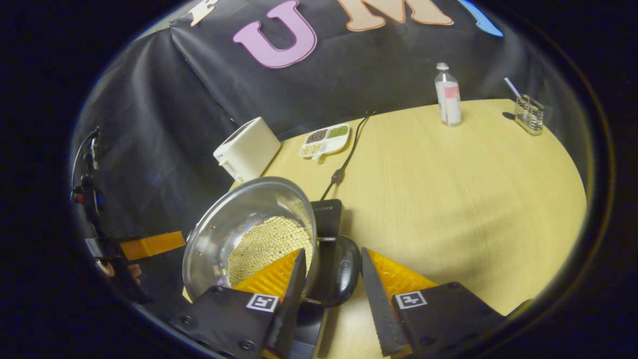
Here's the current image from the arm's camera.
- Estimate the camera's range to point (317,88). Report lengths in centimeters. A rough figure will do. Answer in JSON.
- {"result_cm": 55}
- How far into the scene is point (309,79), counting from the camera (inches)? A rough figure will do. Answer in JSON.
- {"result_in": 21}
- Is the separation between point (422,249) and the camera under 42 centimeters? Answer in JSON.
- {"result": true}
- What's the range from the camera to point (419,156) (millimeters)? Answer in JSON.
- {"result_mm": 338}
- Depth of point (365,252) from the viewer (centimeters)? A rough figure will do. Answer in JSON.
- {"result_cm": 13}
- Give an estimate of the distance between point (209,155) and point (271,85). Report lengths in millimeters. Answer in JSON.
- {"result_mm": 429}
